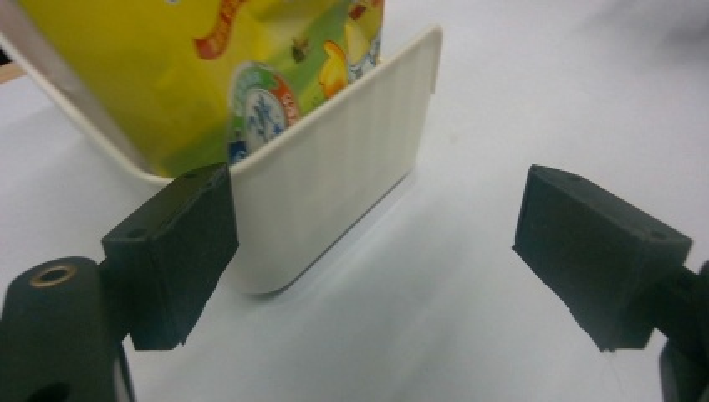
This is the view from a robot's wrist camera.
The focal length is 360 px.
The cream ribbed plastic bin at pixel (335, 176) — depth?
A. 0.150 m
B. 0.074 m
A
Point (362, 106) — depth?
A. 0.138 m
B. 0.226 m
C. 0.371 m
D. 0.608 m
A
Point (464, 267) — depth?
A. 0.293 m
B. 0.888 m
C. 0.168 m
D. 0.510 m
C
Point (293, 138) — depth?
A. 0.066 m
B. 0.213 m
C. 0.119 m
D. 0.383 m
C
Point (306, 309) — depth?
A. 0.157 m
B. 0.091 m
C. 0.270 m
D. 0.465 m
A
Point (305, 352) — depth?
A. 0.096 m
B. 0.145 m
B
